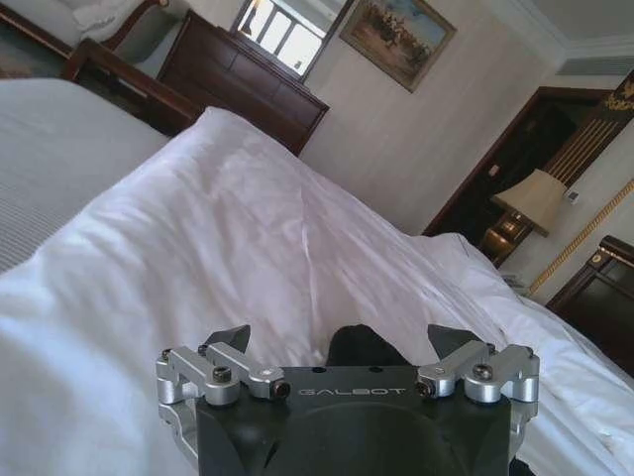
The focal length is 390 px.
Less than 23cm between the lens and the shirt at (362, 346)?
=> No.
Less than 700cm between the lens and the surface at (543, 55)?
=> Yes.
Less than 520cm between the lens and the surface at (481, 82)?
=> Yes.
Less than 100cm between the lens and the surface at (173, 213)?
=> Yes.
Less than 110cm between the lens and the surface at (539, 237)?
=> No.
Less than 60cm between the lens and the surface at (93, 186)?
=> No.
